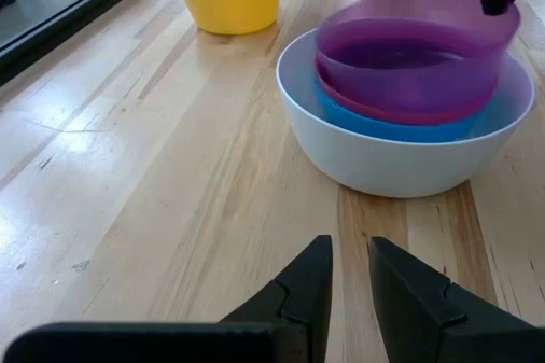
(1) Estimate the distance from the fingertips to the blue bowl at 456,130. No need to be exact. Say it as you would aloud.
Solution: Thirteen centimetres.
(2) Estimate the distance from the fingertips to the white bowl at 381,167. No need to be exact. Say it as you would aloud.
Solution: Nine centimetres.
